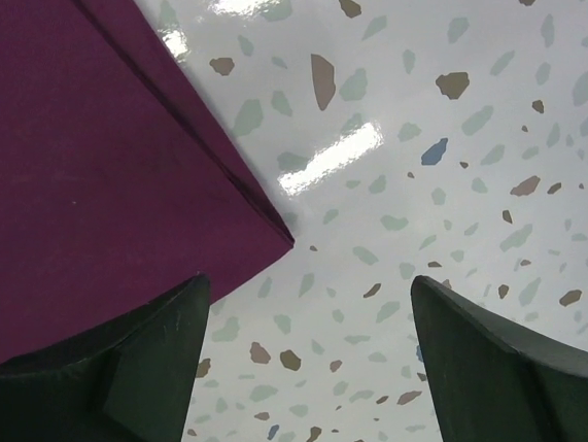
[request] does the surface at (311, 268) sit closer to the lens than the surface at (10, 92) does
[reply] No.
[request] does the surface at (125, 79) sit closer to the lens than the surface at (519, 364) does
[reply] No.
[request] does the surface at (301, 0) sit closer to the lens than the surface at (244, 228) does
[reply] Yes.
[request] Depth of the surface at (253, 57) from the viewer? Reply in plain English.
[reply] Roughly 20.1 centimeters from the viewpoint.
[request] What is the distance between the surface at (253, 57) and the surface at (244, 228), measured point to point? Reply in plain English.
[reply] Estimated: 9.0 centimeters.
[request] The surface at (10, 92) from the surface at (519, 364), distance? Reply in plain English.
[reply] approx 22.2 centimeters
